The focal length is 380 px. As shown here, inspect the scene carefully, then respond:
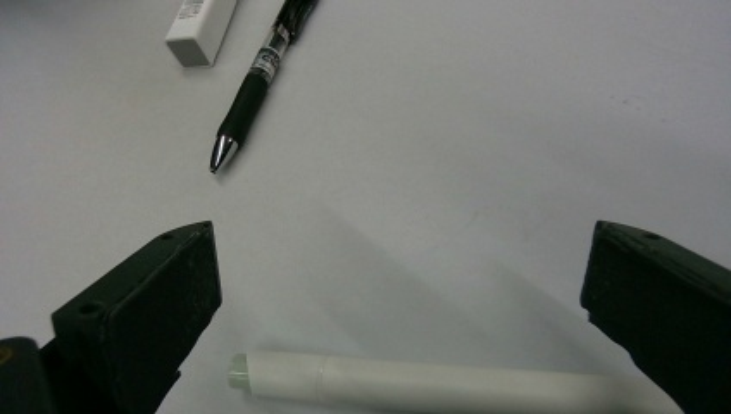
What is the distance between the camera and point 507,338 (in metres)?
0.113

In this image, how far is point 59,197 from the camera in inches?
6.83

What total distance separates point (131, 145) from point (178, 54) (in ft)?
0.185

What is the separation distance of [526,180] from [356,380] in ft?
0.304

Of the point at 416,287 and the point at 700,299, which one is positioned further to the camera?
the point at 416,287

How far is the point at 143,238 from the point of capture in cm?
15.4

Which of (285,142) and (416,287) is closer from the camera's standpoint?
(416,287)

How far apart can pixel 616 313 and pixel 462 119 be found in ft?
0.329

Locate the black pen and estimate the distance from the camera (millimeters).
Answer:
[259, 81], 179 millimeters

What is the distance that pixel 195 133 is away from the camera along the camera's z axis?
0.181m

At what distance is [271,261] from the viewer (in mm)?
140

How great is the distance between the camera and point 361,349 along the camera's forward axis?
0.389 ft

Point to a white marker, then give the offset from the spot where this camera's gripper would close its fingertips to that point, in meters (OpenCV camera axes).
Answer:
(431, 382), offset (0.011, 0.046, -0.002)

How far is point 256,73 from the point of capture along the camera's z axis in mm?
180

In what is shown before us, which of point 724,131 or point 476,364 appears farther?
point 724,131

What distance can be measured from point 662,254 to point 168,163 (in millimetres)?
183

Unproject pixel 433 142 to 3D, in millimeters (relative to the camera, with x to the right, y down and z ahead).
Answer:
(28, -27, 155)

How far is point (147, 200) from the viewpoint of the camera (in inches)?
6.46

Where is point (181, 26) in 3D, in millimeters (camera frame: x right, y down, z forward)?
(-96, -94, 195)
